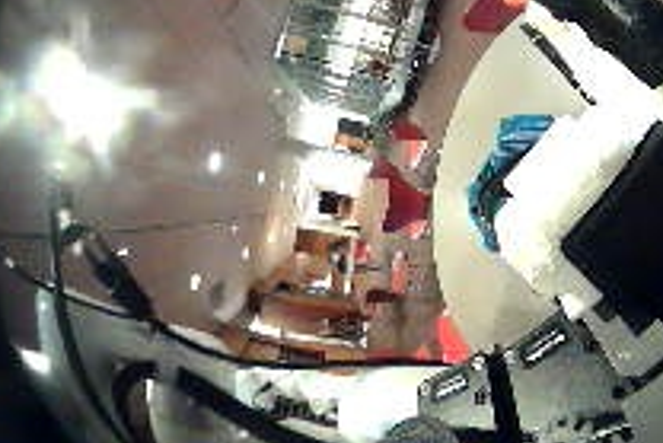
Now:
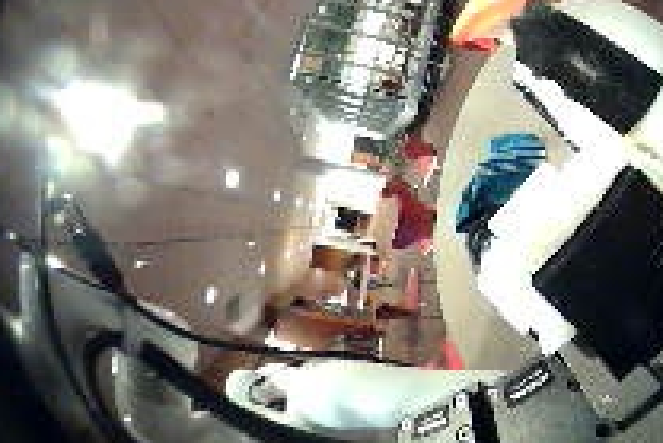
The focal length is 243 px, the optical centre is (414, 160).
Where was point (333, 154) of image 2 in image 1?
[316, 136]
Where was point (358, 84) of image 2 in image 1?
[344, 65]
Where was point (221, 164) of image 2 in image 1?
[205, 148]
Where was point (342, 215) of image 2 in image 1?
[325, 198]
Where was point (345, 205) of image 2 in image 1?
[329, 188]
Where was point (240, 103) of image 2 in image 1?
[223, 83]
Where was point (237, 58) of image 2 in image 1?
[221, 36]
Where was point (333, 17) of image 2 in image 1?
out of view
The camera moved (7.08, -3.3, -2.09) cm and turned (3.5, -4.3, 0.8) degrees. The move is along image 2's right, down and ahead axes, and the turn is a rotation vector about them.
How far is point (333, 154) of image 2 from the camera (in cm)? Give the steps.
Match in image 1: (316, 136)
Lens distortion: small
With the camera's turn undone = (316, 136) rotated by (-3.5, 4.3, -0.8) degrees = (337, 153)
Parallax in x = 337 - 333 = 4 px, too small to triangulate
Estimated depth ~ 562.6 cm
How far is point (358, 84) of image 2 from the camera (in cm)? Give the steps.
Match in image 1: (344, 65)
Lens distortion: small
With the camera's turn undone = (344, 65) rotated by (-3.5, 4.3, -0.8) degrees = (363, 84)
Parallax in x = 363 - 358 = 5 px, too small to triangulate
Estimated depth ~ 460.8 cm
